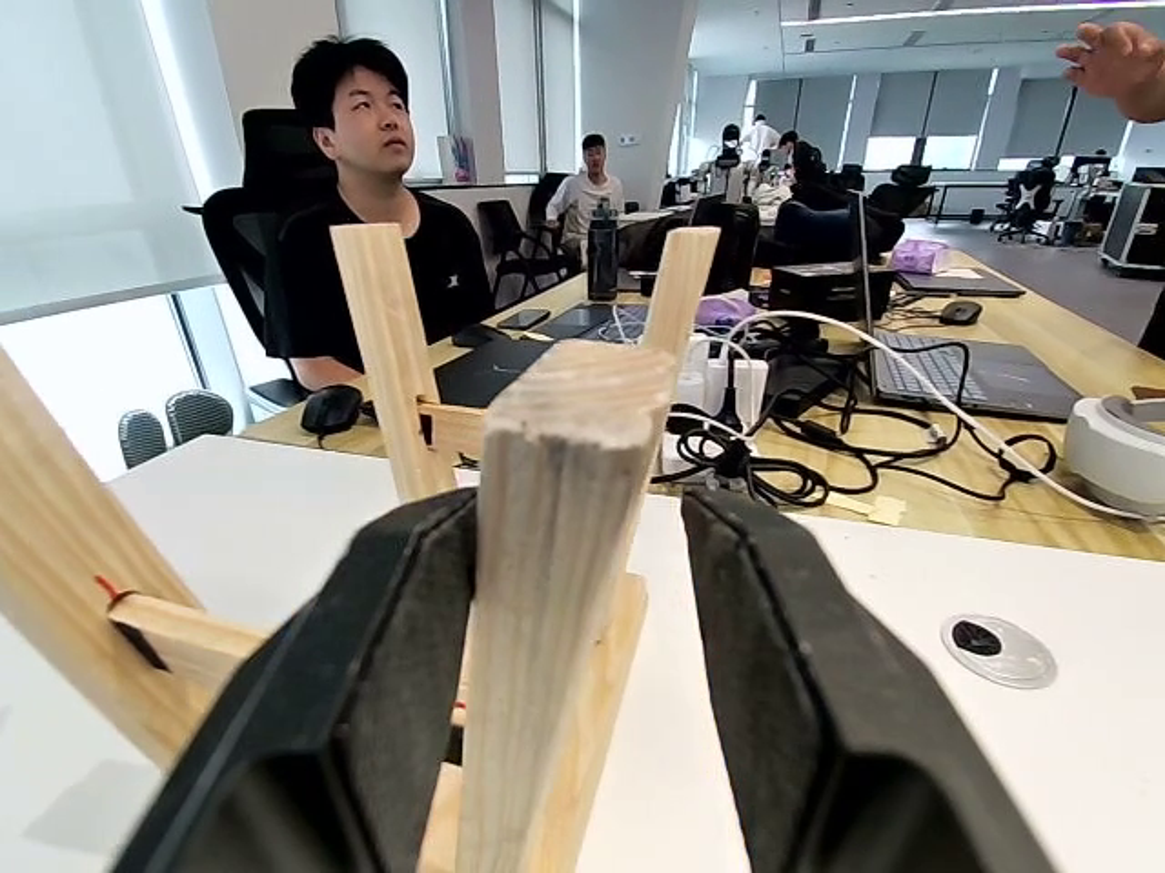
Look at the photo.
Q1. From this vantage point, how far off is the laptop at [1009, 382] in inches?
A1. 29.0 in.

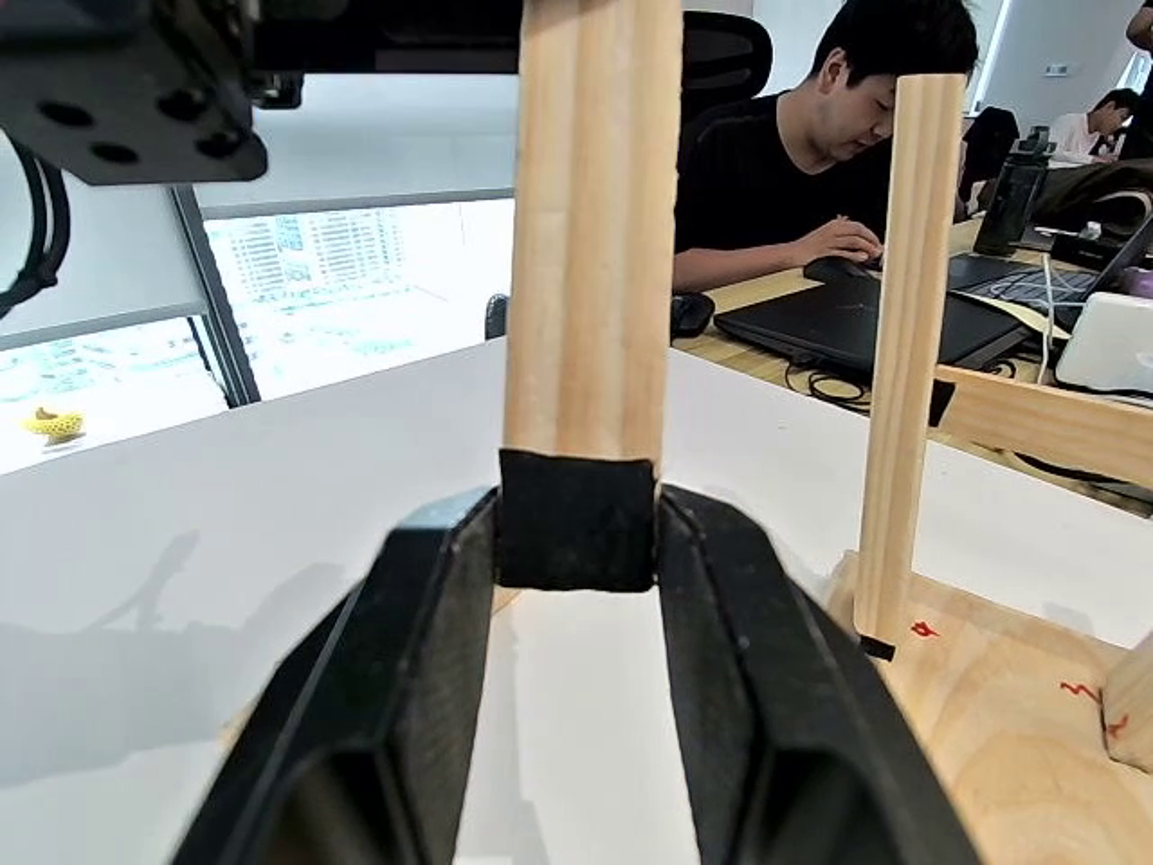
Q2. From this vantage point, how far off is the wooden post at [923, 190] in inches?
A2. 7.2 in.

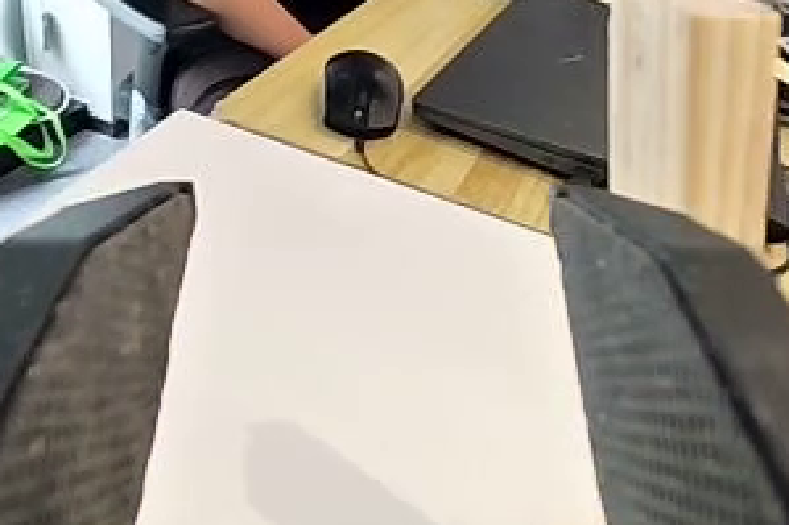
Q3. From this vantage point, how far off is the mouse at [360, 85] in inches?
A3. 22.4 in.

